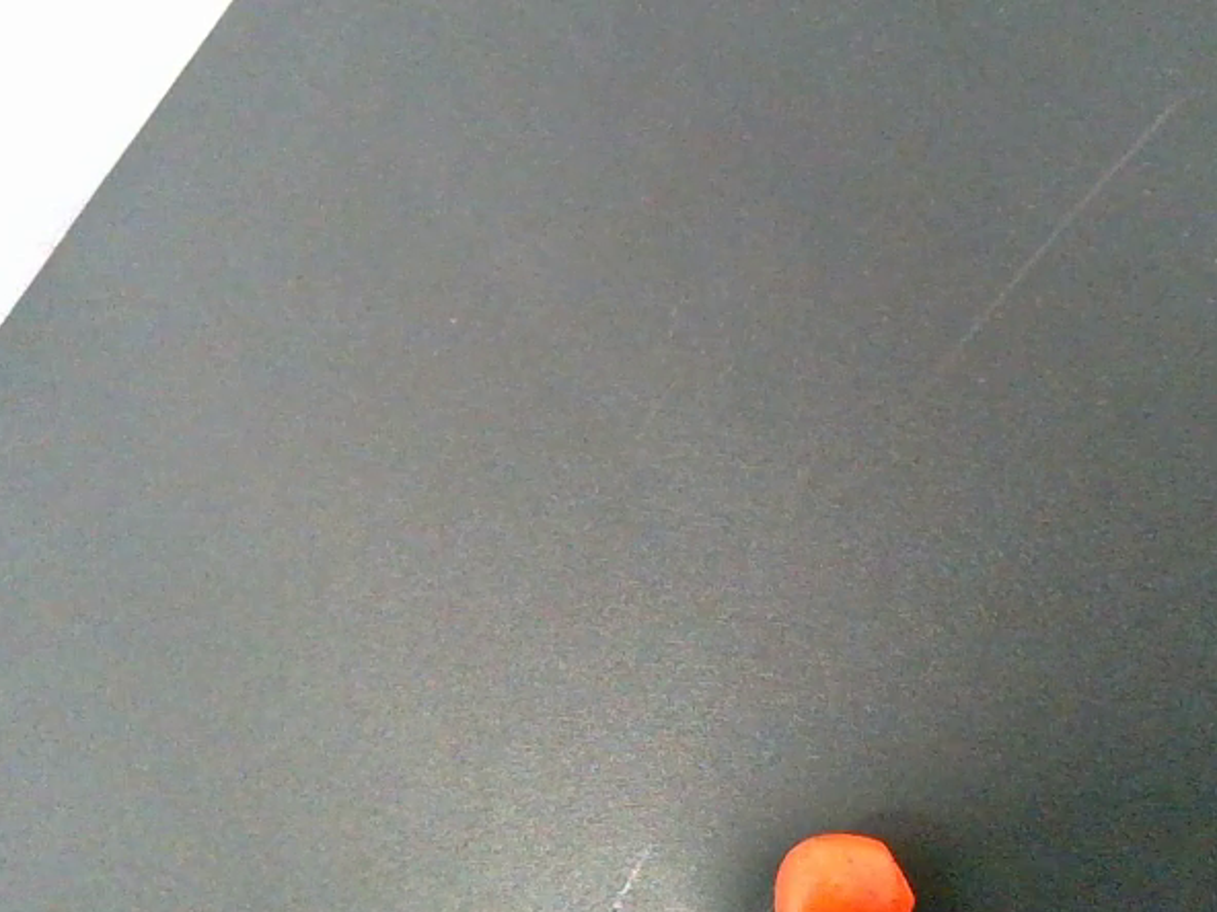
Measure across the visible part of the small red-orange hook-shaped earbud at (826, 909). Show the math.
Actual span ~ 1.6 cm
Opposite edges: (776, 909), (911, 909)
Span in the image = 911 - 776 = 135 px
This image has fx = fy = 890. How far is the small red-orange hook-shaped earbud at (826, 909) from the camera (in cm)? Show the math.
Depth = focal length * actual span / span in the image = 890 * 1.6 / 135 = 10.5 cm
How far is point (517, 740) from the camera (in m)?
0.147
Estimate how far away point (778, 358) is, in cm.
14.4
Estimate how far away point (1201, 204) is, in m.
0.120
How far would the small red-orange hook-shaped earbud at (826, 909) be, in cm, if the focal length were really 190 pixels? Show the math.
Depth = focal length * actual span / span in the image = 190 * 1.6 / 135 = 2.3 cm
